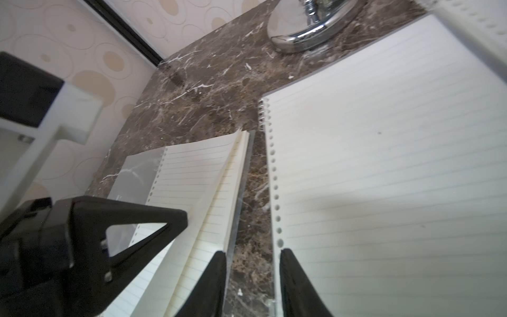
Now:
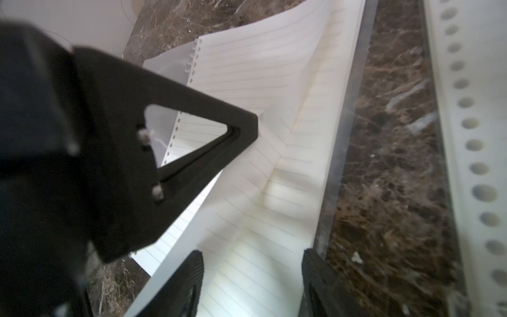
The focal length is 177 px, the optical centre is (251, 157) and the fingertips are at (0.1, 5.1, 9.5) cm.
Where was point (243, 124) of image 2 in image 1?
[174, 220]
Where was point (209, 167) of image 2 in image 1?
[149, 252]
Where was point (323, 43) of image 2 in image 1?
[229, 160]
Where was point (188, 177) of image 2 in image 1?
[133, 261]
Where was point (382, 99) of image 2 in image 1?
[253, 192]
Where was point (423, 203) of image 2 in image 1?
[266, 251]
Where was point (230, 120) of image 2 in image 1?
[165, 220]
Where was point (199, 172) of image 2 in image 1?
[141, 257]
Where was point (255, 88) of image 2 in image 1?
[196, 183]
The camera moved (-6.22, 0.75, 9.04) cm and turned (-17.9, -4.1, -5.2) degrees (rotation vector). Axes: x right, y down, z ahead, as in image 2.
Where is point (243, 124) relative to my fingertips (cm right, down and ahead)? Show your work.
Same point in image 1: (174, 220)
Lens distortion: small
Without the rotation = (174, 220) rotated by (17.9, 4.1, 5.2) degrees = (190, 155)
Shift in x = 190 - 243 = -53 px
Pixels from centre = 190 - 251 = -61 px
Depth = (focal length * move right - pixels from centre * move ahead) / shift = (177 * (-6.22) - (-61) * 9.04) / (-53) = (-1100.94 - (-551.44)) / (-53) = -549.5 / (-53) = 10.4 cm
Right of the camera = (x - centre x) * depth / focal length = (243 - 251) * 10.4 / 177 = -0.5 cm
Down from the camera = (y - centre y) * depth / focal length = (124 - 157) * 10.4 / 177 = -1.9 cm
Offset = (right, down, depth) - fingertips = (-0.5, -1.9, 10.4) - (0.1, 5.1, 9.5) = (-0.6, -7.0, 0.9) cm
Between the fingers? no
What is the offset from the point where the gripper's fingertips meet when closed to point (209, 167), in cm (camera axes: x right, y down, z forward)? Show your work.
Same point in image 1: (149, 252)
Lens distortion: small
Without the rotation = (149, 252) rotated by (17.9, 4.1, 5.2) degrees = (169, 180)
Shift in x = 169 - 209 = -40 px
Pixels from centre = 169 - 251 = -82 px
Depth = (focal length * move right - pixels from centre * move ahead) / shift = (177 * (-6.22) - (-82) * 9.04) / (-40) = (-1100.94 - (-741.28)) / (-40) = -359.66 / (-40) = 9.0 cm
Right of the camera = (x - centre x) * depth / focal length = (209 - 251) * 9.0 / 177 = -2.1 cm
Down from the camera = (y - centre y) * depth / focal length = (167 - 157) * 9.0 / 177 = 0.5 cm
Offset = (right, down, depth) - fingertips = (-2.1, 0.5, 9.0) - (0.1, 5.1, 9.5) = (-2.2, -4.6, -0.5) cm
Between the fingers? no
